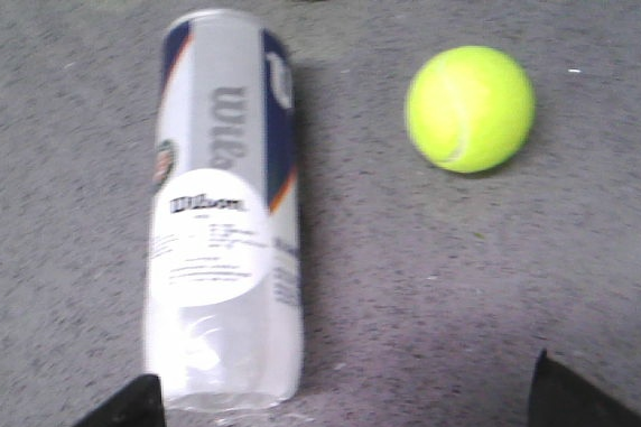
### On which side should I place a label so it stays clear of the tennis ball, left or right?
(A) right (B) left
B

### Where would you grab the tennis ball, its right or left side, to pull it in toward the middle of the image?
(A) right (B) left
B

